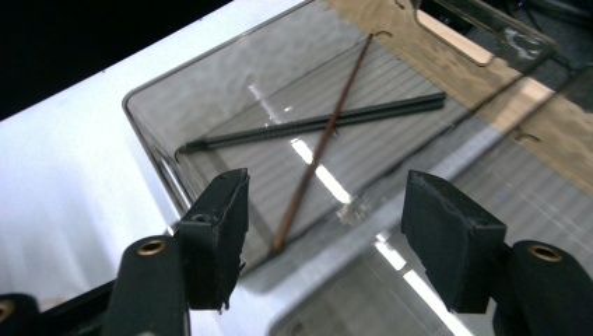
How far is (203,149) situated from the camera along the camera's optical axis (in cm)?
27.5

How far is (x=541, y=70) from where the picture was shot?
0.203 m

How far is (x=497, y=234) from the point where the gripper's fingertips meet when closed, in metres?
0.058

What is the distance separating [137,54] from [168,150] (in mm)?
158

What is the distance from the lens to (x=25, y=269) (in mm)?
240

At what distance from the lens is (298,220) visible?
9.31 inches

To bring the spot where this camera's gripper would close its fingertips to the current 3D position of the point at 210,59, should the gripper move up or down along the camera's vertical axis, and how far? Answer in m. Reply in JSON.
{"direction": "up", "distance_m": 0.089}

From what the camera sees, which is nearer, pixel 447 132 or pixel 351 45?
pixel 447 132

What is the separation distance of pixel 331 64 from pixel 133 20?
27.1 cm

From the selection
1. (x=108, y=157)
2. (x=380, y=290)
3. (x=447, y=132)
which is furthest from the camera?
(x=108, y=157)

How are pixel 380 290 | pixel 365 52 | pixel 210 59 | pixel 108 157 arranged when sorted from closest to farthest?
1. pixel 380 290
2. pixel 210 59
3. pixel 108 157
4. pixel 365 52

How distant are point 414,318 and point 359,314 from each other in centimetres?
3.6

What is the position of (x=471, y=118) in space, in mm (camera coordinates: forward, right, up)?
(185, 107, 30)

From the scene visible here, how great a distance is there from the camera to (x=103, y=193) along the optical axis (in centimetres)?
26.6

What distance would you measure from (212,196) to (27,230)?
0.890ft

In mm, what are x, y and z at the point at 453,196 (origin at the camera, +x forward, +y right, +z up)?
(81, 42, -8)

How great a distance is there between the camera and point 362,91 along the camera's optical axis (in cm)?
29.1

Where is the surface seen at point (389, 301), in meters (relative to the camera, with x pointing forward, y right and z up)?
(0.205, 0.063, -0.090)

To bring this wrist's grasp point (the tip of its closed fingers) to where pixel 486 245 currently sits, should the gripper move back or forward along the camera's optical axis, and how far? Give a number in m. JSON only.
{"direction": "back", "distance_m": 0.044}

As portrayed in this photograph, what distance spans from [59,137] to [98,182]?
7.7 centimetres

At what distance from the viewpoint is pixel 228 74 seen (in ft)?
0.827

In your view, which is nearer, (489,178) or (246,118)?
(489,178)

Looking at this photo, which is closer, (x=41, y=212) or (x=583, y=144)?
(x=583, y=144)

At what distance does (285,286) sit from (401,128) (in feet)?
0.539

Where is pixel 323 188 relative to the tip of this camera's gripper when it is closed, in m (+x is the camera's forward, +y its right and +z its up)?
(0.135, 0.013, -0.010)

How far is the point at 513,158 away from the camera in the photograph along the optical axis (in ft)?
0.803

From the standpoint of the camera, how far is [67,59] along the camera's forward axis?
369 mm
